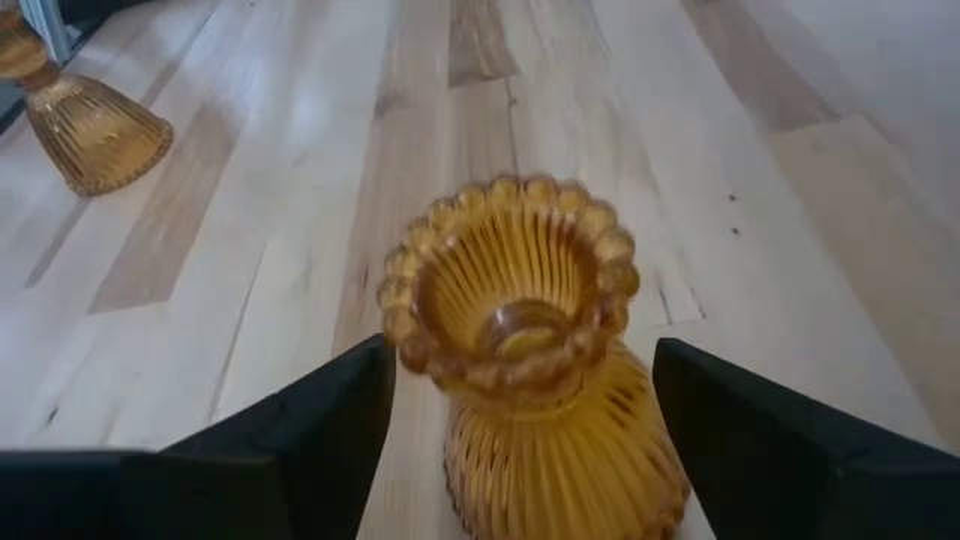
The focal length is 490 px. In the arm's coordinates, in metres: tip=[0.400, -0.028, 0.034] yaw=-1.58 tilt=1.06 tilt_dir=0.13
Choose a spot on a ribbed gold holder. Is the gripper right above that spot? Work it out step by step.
Ribbed gold holder: pixel (105, 137)
Going straight down, the gripper lands at: (530, 357)
Error right in the image ≈ -0.238 m
Error up in the image ≈ 0.183 m
Image right, in the arm's axes = (cos(yaw), sin(yaw)) = (cos(-1.58), sin(-1.58)) = (-0.009, -1.000)
Image up, in the arm's axes = (-sin(yaw), cos(yaw)) = (1.000, -0.009)
Move = error right · image right + error up · image up = -0.238 · (-0.009, -1.000) + 0.183 · (1.000, -0.009) = (0.185, 0.236) m
Goal = tip + move = (0.400, -0.028) + (0.185, 0.236) = (0.585, 0.208) m
Length of the move = √(0.185² + 0.236²) = 0.300 m
Lined up (within 0.02 m)? 0.300 ≥ 0.02, so no
